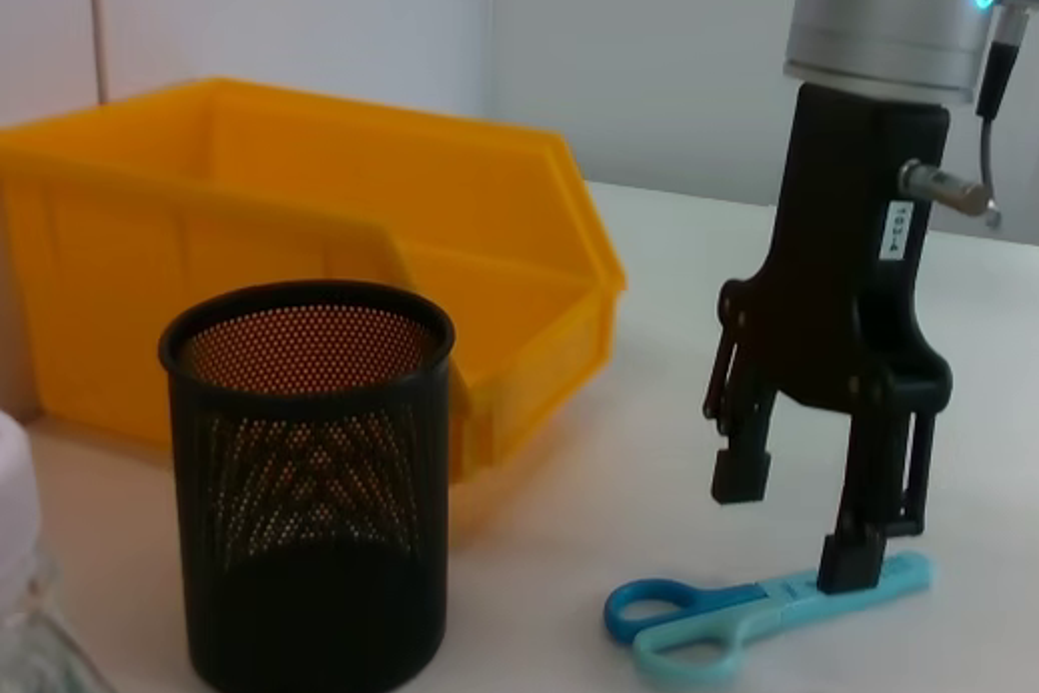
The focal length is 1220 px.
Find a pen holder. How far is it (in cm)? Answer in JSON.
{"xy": [277, 639], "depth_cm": 34.7}
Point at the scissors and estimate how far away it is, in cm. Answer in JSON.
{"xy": [735, 617], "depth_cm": 39.5}
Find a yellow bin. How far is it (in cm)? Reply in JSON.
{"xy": [157, 203], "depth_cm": 43.2}
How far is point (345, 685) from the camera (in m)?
0.355
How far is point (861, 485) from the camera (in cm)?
34.3
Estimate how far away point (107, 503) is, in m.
0.450
